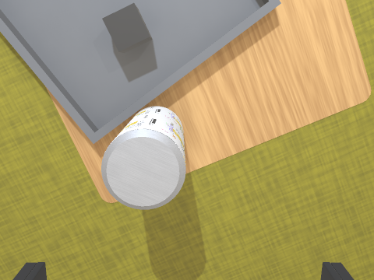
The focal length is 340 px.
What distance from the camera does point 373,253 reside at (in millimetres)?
379

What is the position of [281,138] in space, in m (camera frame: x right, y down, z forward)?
(0.097, -0.001, 0.349)

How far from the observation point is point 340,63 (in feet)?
1.093

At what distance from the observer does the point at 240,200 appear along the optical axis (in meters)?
0.362

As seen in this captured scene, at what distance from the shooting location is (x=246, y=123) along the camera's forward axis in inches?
13.52

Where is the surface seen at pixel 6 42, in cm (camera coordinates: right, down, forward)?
(-16.9, -9.1, 32.3)

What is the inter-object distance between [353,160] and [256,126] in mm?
110

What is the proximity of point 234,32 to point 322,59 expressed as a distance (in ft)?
0.309

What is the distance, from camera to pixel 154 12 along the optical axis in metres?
0.317

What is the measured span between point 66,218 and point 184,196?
12.5 cm

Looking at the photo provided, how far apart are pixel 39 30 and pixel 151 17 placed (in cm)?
10.4

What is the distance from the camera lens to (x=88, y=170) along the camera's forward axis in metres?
0.350

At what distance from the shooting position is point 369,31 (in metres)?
0.328

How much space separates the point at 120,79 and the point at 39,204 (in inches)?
6.13

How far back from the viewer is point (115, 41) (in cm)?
29.2

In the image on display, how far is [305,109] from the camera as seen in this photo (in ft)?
1.121

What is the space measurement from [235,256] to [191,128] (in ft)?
0.494

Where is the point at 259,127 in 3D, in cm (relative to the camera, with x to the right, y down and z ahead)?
(7.4, -1.3, 34.5)
